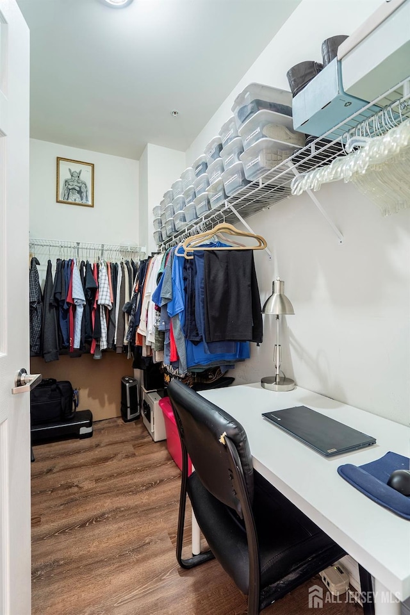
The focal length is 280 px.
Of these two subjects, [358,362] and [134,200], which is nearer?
[358,362]

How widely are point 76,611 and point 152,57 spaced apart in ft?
9.85

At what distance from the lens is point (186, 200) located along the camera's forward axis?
216cm

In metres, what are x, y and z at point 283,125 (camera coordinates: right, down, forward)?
(0.35, -0.80, 1.22)

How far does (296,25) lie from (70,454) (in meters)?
3.30

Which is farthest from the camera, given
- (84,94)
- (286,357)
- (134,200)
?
(134,200)

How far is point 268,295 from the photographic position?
1770 mm

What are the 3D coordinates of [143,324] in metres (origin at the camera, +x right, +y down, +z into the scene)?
(-0.50, 0.14, 2.22)

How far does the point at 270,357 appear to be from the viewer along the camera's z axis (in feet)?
5.71

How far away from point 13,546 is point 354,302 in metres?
1.47

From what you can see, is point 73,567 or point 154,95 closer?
point 73,567

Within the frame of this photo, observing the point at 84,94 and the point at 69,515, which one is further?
the point at 84,94

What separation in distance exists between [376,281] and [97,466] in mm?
2262

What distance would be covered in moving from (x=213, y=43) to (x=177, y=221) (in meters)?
1.13

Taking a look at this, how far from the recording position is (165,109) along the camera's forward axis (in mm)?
2357

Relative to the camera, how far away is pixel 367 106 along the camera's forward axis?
0.85m

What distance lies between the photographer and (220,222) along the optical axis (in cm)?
205

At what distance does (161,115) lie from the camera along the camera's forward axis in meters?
2.44

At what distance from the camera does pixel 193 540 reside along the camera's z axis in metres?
1.31

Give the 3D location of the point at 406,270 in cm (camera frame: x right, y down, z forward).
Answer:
(73, -14, 100)

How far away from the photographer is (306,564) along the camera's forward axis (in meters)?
0.78

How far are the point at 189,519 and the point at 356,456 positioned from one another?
1233mm

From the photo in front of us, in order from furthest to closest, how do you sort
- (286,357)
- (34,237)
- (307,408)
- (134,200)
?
(134,200) > (34,237) > (286,357) > (307,408)
